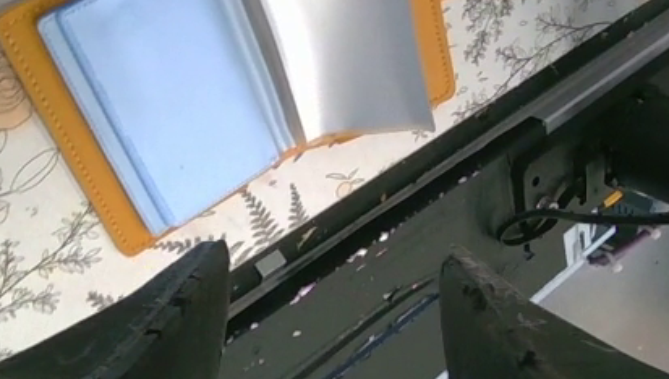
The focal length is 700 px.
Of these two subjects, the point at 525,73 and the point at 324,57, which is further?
the point at 525,73

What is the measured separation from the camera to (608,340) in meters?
0.551

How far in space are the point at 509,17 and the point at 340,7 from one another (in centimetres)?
13.3

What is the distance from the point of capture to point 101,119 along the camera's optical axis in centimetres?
23.9

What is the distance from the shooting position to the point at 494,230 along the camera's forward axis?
0.408m

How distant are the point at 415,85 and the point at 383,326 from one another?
6.42 inches

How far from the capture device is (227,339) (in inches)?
12.64

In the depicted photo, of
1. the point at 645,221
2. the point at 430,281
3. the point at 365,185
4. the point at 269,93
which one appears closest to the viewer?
the point at 269,93

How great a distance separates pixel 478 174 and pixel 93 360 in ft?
1.040

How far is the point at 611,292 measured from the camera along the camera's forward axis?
0.524m

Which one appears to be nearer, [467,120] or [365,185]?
[365,185]

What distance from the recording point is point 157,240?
0.903 ft

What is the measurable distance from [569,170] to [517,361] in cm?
35.8

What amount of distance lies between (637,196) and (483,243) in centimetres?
14.5

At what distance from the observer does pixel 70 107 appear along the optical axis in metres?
0.235

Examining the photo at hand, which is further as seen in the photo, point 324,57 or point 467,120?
point 467,120

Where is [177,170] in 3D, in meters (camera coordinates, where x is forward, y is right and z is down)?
(0.262, -0.059, -0.007)

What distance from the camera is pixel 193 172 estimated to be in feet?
0.876

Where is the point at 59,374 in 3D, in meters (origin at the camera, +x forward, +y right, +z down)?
(0.077, -0.030, 0.020)

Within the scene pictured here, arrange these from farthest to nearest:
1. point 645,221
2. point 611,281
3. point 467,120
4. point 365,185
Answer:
point 611,281, point 645,221, point 467,120, point 365,185

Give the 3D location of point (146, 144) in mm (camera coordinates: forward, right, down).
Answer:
(251, -68, -16)

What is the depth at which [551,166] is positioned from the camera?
406mm

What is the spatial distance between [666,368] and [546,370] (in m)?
0.644
